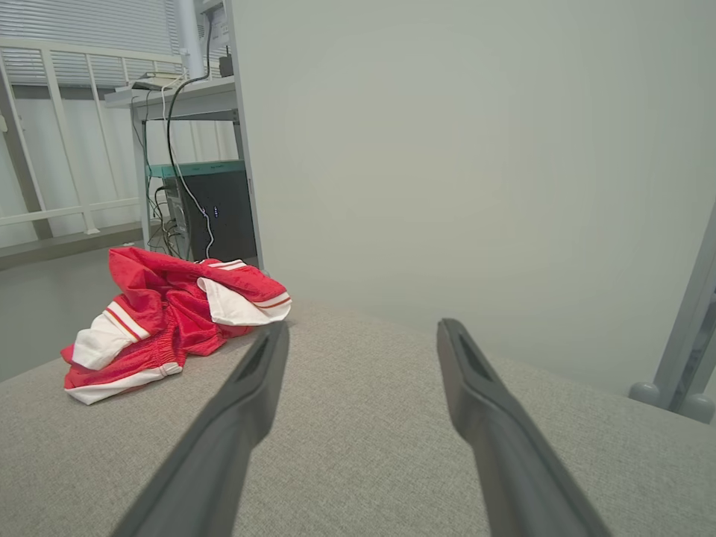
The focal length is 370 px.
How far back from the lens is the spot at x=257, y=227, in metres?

1.090 m

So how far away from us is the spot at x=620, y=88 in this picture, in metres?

0.506 m

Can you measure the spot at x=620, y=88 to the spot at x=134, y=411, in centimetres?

69.5 cm

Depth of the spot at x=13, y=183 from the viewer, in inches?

89.2 in

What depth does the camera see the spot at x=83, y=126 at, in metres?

2.482 m

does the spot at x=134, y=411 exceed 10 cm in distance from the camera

yep

